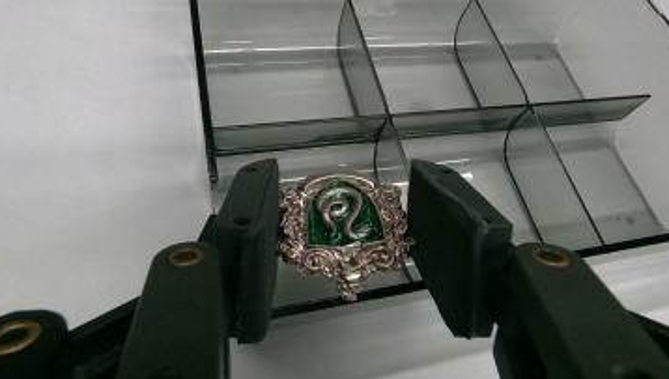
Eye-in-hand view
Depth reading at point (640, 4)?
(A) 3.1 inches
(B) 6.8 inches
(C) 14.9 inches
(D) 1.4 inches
B

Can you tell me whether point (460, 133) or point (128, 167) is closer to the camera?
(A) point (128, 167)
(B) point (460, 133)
A

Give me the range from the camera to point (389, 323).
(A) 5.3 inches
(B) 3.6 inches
A

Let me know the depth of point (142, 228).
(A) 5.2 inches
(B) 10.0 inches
A

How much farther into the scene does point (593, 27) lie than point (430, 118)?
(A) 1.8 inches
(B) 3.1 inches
A

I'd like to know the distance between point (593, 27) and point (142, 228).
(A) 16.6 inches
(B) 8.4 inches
B

